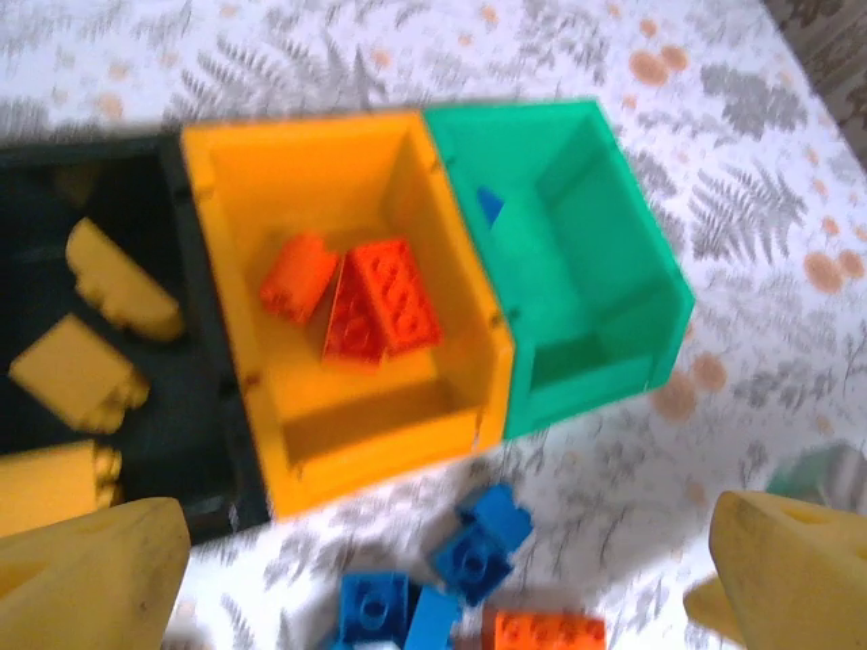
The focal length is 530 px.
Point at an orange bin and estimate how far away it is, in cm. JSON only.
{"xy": [354, 182], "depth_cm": 30.3}
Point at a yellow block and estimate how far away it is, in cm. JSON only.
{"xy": [71, 369], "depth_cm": 23.1}
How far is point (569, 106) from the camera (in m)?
0.318
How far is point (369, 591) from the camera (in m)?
0.251
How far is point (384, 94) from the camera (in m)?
0.379
